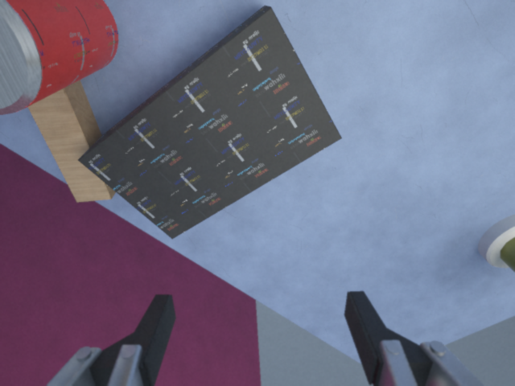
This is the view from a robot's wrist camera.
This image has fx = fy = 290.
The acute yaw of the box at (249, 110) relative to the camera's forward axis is 61°.
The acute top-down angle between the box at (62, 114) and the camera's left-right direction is 87°.
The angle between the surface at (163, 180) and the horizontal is 0°.
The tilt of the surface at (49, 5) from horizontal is 90°.
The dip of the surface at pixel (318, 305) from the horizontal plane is 0°.
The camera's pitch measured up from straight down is 34°.
